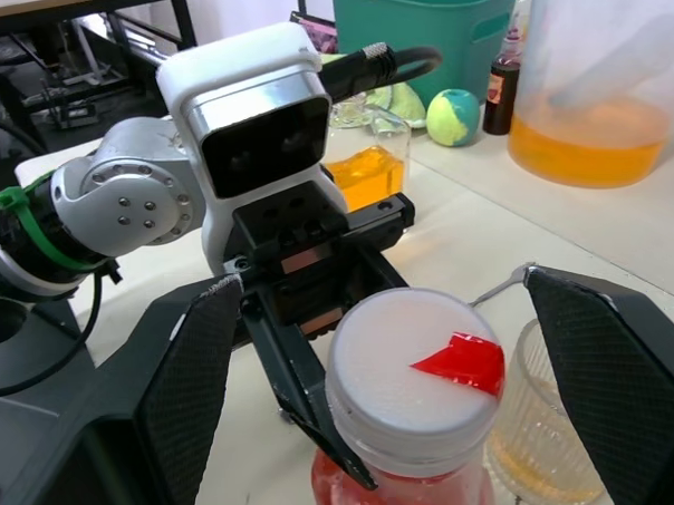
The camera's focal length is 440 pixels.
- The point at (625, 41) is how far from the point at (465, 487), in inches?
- Approximately 17.0 in.
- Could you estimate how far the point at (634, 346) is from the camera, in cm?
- The camera is 6.5 cm from the point at (634, 346).
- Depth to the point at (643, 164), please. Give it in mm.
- Somewhere near 468 mm.
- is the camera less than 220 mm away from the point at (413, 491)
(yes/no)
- yes
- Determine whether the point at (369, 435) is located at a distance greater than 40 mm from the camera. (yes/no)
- yes
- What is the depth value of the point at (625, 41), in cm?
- Its depth is about 38.2 cm.
